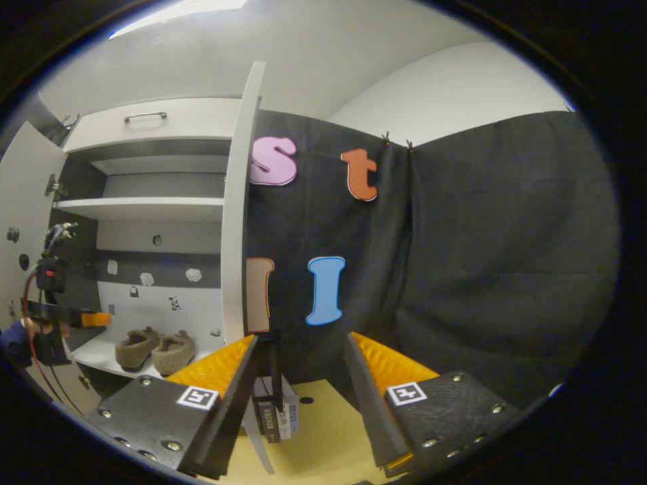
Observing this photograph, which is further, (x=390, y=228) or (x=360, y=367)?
(x=390, y=228)

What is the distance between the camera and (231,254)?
0.483 ft

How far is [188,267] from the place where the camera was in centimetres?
59.0

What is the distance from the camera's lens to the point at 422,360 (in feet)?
2.628

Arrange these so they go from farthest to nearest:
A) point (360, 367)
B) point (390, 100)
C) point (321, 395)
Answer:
point (390, 100) > point (321, 395) > point (360, 367)

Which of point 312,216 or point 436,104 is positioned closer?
point 312,216

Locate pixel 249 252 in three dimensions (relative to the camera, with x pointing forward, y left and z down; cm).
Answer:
(74.9, 26.7, 4.2)

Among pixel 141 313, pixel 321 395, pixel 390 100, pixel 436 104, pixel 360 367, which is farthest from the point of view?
pixel 390 100

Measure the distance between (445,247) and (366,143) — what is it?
2.263 feet

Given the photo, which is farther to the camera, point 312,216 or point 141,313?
point 312,216

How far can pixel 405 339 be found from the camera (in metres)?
0.903

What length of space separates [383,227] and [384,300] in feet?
1.258

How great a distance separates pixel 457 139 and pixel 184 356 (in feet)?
4.936

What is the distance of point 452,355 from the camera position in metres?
0.701

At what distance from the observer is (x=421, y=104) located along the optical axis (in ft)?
3.819

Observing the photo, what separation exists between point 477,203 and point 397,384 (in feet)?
3.238

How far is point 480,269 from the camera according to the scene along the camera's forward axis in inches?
28.28

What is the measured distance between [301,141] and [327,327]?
0.931 meters

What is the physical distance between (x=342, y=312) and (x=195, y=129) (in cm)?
91.5

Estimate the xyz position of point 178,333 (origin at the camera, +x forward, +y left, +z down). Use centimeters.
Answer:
(52.9, 46.1, 33.7)

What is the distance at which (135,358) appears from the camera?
0.984ft

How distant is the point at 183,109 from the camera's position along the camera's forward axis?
35.1 cm

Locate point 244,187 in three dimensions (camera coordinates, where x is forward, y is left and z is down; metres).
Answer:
(0.156, 0.060, -0.049)
